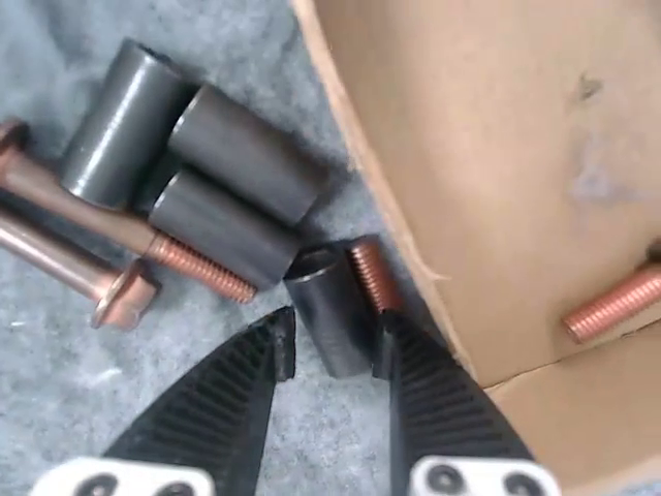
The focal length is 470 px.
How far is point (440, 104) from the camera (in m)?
0.13
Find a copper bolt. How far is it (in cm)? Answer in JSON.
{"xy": [370, 266], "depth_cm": 14.3}
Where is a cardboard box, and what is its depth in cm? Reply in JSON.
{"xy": [499, 121], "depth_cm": 13.4}
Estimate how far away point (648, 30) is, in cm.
12.7
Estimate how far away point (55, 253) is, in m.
0.13
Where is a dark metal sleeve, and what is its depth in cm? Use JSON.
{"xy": [219, 136], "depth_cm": 11.7}
